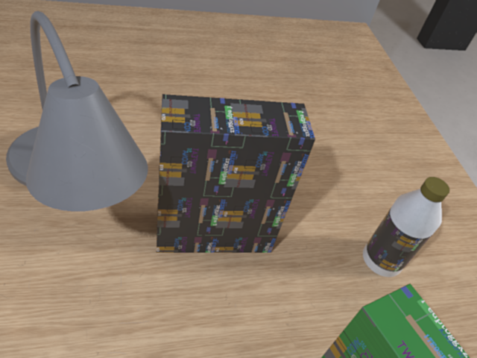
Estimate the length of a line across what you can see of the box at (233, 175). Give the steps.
Actual size ≈ 15.8 cm
Opposite edges: (159, 173), (299, 178)
Apparent size = √((299 - 159)² + (178 - 173)²) = 140 px
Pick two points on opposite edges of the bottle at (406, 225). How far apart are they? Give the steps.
Actual size ≈ 5.9 cm
Opposite edges: (389, 210), (426, 241)
Apparent size = √((426 - 389)² + (241 - 210)²) = 48 px
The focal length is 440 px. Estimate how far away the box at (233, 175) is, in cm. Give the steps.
Distance = focal length · actual size / apparent size = 440 · 15.8 / 140 = 49.7 cm
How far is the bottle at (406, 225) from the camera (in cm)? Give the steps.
Distance = focal length · actual size / apparent size = 440 · 5.9 / 48 = 54.1 cm
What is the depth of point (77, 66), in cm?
82.7
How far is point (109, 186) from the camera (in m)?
0.386
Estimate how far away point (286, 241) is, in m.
0.634
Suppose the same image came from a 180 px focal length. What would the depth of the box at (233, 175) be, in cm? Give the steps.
Distance = focal length · actual size / apparent size = 180 · 15.8 / 140 = 20.3 cm
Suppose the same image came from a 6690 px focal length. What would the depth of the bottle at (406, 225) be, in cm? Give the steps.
Distance = focal length · actual size / apparent size = 6690 · 5.9 / 48 = 822.3 cm
